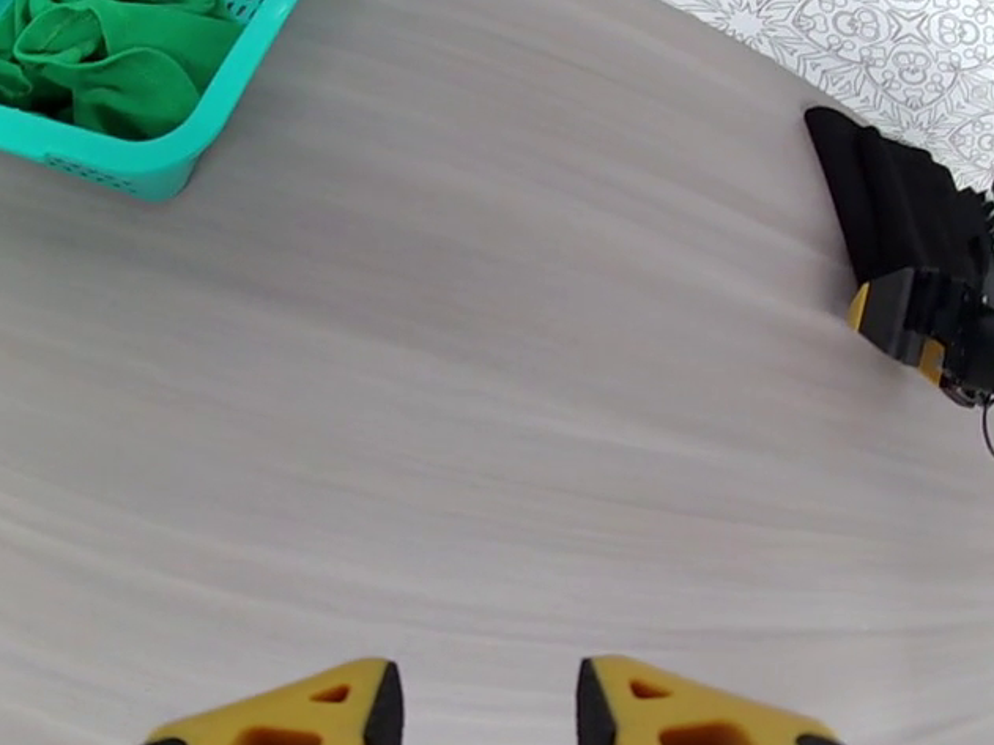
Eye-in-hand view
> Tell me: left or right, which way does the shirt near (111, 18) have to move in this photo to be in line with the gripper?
right
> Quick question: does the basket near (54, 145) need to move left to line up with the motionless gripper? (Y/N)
N
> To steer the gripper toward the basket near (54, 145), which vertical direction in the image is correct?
up
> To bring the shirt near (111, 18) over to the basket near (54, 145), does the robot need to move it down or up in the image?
down
